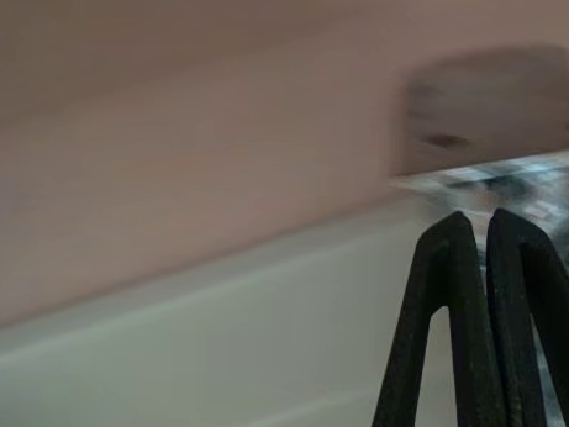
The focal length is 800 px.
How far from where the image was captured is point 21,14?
0.207 m

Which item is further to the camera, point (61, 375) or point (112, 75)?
point (61, 375)

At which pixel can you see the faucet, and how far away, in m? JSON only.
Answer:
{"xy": [486, 109], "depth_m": 0.173}

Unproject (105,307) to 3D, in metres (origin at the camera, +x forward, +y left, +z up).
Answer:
(0.266, 0.056, -0.031)

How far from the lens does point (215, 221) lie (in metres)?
0.255

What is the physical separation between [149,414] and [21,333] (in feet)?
0.167

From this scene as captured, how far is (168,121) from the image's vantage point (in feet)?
0.759

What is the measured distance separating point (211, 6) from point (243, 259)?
0.084m

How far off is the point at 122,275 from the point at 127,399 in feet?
0.155

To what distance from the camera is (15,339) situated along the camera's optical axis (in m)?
0.267

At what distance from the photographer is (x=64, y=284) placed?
259mm

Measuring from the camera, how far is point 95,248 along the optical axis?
254 millimetres

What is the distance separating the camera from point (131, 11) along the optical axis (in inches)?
8.30

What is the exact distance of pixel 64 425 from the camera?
0.927ft

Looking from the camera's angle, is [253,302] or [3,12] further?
[253,302]

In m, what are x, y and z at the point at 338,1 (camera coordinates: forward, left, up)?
(0.218, -0.015, 0.056)

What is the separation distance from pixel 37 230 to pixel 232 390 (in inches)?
3.41

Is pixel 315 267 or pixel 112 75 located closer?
pixel 112 75
